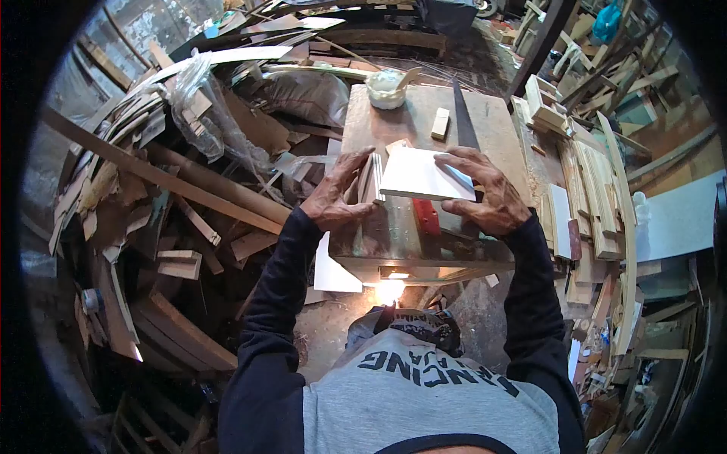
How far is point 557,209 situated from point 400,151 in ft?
1.429

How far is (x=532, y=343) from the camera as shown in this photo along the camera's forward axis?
0.254 metres

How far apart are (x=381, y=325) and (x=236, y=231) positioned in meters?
1.106

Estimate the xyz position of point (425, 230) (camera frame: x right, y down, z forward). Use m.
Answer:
(0.078, -0.007, 0.364)

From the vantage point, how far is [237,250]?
46.36 inches

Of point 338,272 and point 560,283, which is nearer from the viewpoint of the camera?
point 560,283

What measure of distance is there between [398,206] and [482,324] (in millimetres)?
1211

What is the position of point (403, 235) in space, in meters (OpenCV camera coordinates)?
(0.045, 0.001, 0.388)

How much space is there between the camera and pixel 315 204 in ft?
1.027

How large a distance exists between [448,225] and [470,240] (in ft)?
0.164

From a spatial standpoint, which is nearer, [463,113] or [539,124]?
[463,113]

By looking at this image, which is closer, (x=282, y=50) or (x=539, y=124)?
(x=539, y=124)

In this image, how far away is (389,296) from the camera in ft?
4.300

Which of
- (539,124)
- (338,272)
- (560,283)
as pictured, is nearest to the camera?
(560,283)

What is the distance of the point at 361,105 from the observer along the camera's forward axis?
0.470 m

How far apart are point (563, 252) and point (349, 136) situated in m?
0.569

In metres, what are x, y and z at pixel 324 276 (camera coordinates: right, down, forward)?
(-0.274, 0.220, 1.202)

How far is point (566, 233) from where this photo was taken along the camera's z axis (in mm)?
440

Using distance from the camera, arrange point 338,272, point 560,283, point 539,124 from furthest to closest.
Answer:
point 338,272 > point 539,124 > point 560,283

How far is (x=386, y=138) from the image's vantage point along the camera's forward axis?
1.443 feet

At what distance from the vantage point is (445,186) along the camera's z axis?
30.1 centimetres

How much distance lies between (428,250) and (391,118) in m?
0.293

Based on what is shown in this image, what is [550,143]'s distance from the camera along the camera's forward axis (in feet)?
1.707
